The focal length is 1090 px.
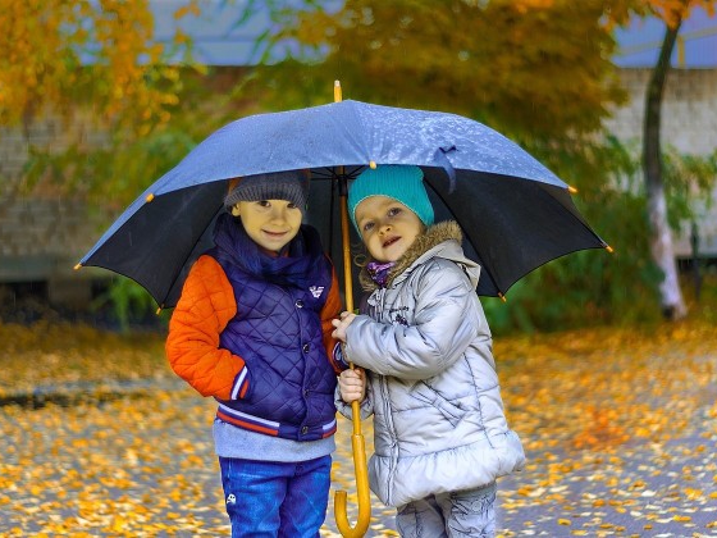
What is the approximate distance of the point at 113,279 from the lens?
1350 cm

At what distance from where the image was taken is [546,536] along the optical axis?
5.15 meters

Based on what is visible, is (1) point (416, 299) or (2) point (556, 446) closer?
(1) point (416, 299)

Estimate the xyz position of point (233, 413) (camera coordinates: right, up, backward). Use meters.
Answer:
(-0.38, -0.44, -3.32)

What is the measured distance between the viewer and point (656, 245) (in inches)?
487

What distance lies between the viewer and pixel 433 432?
128 inches

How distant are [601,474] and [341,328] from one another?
11.5 feet

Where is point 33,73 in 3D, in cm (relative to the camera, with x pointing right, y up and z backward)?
(-328, 197, -1109)

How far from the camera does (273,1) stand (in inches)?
461

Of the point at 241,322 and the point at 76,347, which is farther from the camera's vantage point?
the point at 76,347

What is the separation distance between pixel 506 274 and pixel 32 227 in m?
11.7

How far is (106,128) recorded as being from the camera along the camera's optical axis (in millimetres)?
14035

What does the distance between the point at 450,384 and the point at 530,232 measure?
0.70 meters

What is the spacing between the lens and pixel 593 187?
12.4 m

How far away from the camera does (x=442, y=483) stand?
3.21 meters

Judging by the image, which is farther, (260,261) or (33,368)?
(33,368)

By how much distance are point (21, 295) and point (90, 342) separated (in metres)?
1.61

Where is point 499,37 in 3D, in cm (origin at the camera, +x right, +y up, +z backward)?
(134, 219, -1036)

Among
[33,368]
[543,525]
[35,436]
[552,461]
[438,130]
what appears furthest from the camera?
[33,368]

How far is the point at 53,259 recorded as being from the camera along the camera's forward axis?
47.5 feet

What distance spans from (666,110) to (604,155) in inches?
166

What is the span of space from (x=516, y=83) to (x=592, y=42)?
3.18 ft

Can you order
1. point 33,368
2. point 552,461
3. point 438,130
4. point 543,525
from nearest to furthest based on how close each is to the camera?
point 438,130 → point 543,525 → point 552,461 → point 33,368
